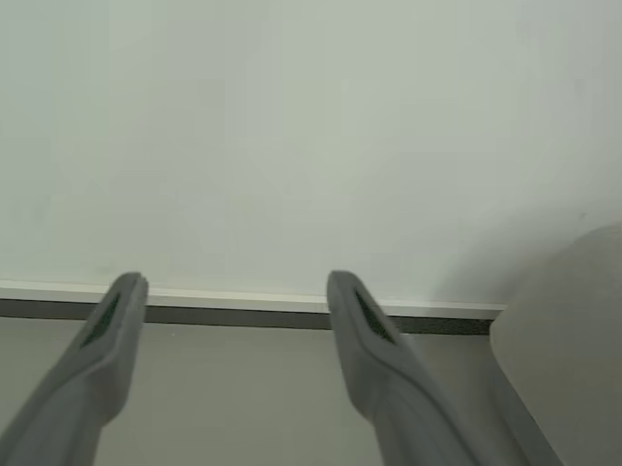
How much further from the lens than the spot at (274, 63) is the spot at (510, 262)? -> About 278 mm.
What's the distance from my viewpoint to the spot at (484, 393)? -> The camera is 725 mm from the spot at (484, 393).
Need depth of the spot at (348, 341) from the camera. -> Approximately 93 mm.
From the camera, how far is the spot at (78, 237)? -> The depth is 547 mm.
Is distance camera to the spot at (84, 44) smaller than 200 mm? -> no
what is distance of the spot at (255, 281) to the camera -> 667 mm, roughly.
